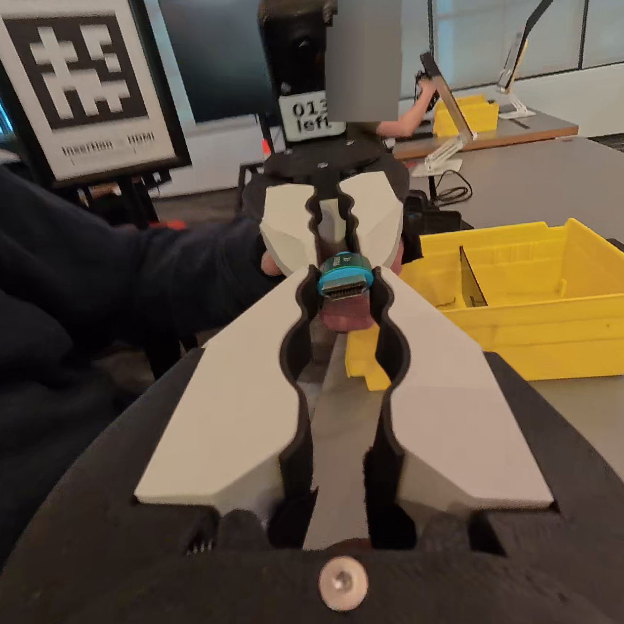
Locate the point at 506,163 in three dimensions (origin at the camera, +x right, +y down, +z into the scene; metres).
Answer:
(0.679, -0.517, 1.328)

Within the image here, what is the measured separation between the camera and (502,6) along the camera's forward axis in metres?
3.941

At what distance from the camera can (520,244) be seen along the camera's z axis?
1.686 ft

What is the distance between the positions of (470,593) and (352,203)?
17.5 cm

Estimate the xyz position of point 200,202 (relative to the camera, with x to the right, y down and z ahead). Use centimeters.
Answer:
(-128.4, -128.9, 479.7)

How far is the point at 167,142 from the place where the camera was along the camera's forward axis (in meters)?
0.757

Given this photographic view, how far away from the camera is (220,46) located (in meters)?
3.423

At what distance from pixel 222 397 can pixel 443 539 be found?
0.157 feet

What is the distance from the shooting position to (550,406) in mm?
77

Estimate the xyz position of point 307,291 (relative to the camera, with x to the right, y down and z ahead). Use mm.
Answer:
(-1, -6, 122)

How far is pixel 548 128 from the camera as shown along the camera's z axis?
156.9 centimetres

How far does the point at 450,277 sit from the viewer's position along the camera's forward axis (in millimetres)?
554

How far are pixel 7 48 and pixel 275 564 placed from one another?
2.695ft

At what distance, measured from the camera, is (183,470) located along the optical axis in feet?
0.226

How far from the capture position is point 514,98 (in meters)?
1.954
